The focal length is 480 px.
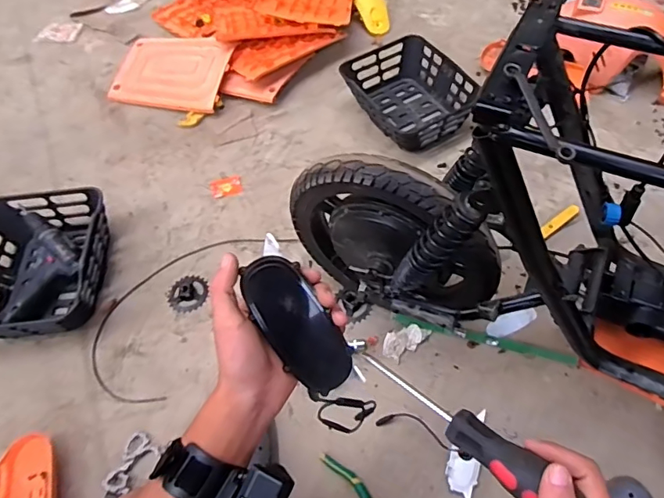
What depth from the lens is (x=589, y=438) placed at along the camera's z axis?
0.828m

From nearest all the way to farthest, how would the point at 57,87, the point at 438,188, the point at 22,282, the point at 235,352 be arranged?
1. the point at 235,352
2. the point at 438,188
3. the point at 22,282
4. the point at 57,87

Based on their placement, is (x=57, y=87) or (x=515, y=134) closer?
(x=515, y=134)

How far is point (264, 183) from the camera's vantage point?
48.58 inches

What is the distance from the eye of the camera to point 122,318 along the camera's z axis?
109.1 centimetres

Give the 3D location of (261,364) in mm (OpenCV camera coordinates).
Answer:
(-54, 95, 404)

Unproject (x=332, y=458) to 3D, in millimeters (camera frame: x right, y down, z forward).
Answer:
(7, 373, 864)

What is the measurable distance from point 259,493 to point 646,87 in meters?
1.420

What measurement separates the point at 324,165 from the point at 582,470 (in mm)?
556

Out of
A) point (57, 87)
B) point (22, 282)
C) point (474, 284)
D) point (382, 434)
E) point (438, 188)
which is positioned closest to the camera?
point (438, 188)

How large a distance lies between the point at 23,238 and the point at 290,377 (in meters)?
1.002

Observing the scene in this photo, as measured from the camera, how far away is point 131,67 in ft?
4.904

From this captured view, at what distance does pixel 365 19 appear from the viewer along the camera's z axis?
4.941 ft

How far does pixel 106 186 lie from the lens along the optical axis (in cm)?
129.7

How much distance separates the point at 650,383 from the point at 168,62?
1.432 meters

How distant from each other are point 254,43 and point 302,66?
0.159 metres

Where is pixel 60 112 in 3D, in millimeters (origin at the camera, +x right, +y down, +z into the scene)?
(-747, -386, 1472)

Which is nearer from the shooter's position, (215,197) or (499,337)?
(499,337)

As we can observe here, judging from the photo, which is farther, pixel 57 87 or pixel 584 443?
pixel 57 87

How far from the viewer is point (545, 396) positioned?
86.9 cm

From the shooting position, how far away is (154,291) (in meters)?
1.111

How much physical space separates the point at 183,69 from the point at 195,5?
1.176 ft

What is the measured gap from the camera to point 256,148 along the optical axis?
1.316 meters
